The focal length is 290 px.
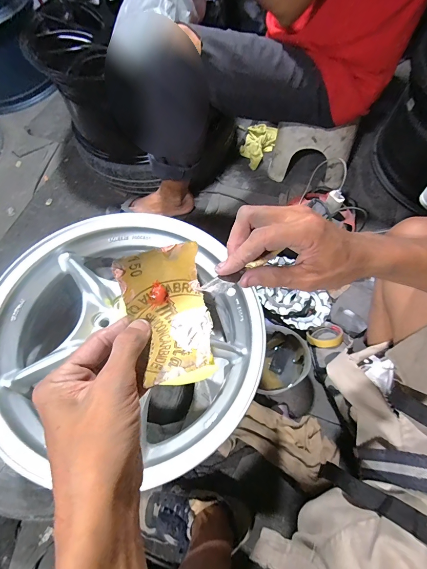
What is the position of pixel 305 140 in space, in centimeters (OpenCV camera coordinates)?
(26.0, -40.7, 80.3)

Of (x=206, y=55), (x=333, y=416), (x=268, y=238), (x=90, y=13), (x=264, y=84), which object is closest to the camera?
(x=268, y=238)

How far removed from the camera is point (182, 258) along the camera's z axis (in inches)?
10.02

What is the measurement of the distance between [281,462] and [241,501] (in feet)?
0.369

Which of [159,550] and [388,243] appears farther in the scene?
[159,550]

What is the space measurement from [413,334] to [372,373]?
0.116 m

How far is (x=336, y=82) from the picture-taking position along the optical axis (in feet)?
1.889

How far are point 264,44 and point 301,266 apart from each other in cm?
51.1

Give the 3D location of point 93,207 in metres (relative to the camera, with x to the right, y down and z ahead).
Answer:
(-0.387, -0.249, 0.952)

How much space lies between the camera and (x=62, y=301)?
1.954 feet

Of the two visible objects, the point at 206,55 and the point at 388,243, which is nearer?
the point at 388,243

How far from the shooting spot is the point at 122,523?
0.551 feet

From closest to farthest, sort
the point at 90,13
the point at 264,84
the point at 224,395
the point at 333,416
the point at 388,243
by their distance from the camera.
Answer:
the point at 388,243
the point at 224,395
the point at 264,84
the point at 333,416
the point at 90,13

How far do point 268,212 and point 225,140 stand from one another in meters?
0.774

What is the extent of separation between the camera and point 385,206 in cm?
86.6

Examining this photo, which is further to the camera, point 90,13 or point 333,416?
point 90,13

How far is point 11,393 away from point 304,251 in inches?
16.70

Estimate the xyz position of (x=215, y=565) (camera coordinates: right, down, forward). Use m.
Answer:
(0.003, 0.378, 0.387)

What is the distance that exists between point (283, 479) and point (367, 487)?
318 millimetres

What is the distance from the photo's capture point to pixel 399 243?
0.296 metres

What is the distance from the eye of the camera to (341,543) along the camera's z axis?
1.081ft

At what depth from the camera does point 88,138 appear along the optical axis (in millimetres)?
862

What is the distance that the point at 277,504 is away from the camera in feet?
2.003
